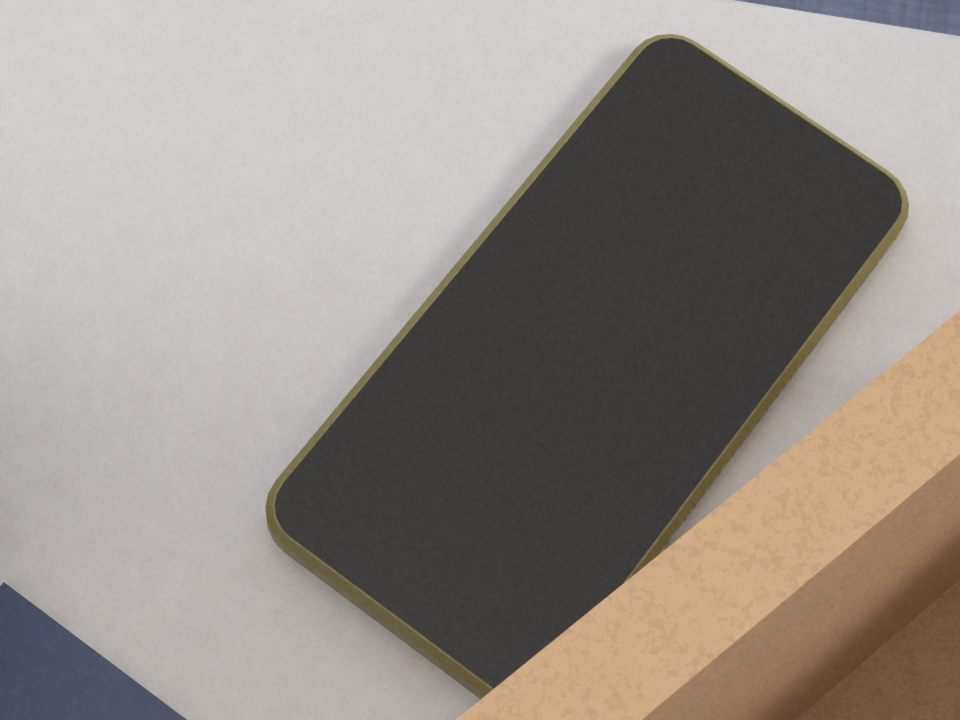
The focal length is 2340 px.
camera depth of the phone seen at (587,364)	50.5 cm
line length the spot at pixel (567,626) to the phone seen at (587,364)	5.8 cm
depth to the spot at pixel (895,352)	51.9 cm
